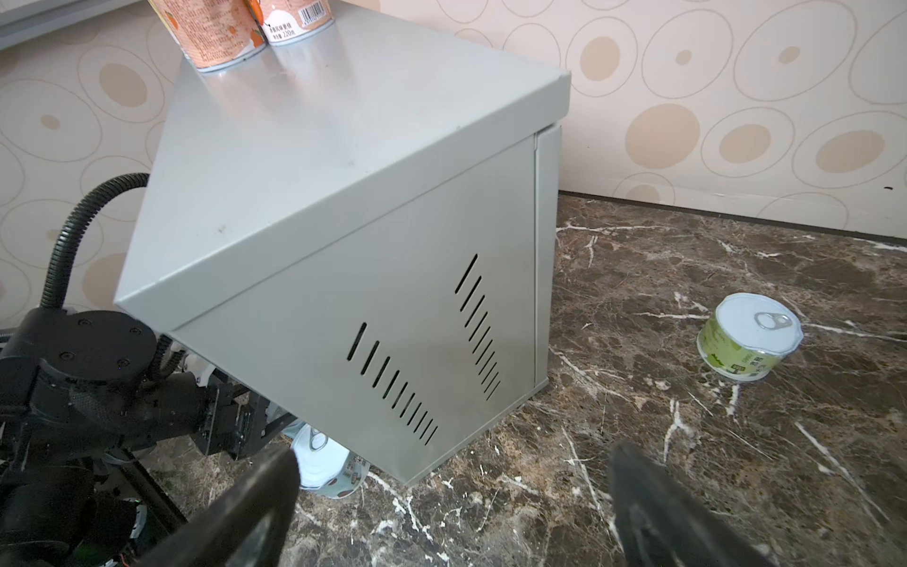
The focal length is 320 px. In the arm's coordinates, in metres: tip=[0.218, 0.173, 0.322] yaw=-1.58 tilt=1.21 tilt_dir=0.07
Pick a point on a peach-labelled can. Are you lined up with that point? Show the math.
Peach-labelled can: at (291, 20)
Going straight down, the gripper lands at: (514, 547)
Gap right in the image ≈ -0.147 m
Gap up in the image ≈ 0.366 m
Image right, in the arm's axes = (cos(yaw), sin(yaw)) = (cos(-1.58), sin(-1.58)) = (-0.009, -1.000)
Image up, in the arm's axes = (-sin(yaw), cos(yaw)) = (1.000, -0.009)
Move = gap right * image right + gap up * image up = -0.147 * (-0.009, -1.000) + 0.366 * (1.000, -0.009) = (0.367, 0.144) m
Goal = tip + move = (0.218, 0.173) + (0.367, 0.144) = (0.585, 0.317) m
Distance to move = sqrt(0.367^2 + 0.144^2) = 0.394 m
Lined up (within 0.02 m)? 0.394 >= 0.02, so no
